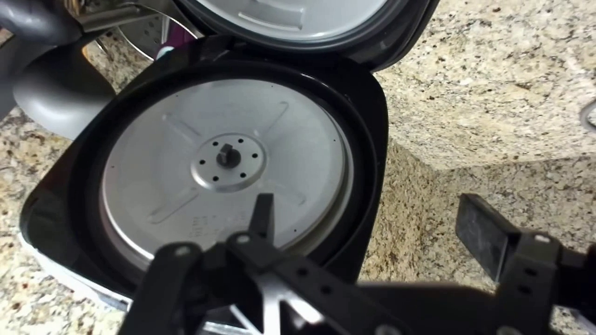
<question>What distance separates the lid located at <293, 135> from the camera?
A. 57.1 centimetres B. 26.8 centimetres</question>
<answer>B</answer>
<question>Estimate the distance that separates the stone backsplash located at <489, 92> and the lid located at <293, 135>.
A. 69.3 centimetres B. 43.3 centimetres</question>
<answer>B</answer>
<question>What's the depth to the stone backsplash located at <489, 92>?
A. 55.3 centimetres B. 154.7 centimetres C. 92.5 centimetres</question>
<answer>A</answer>
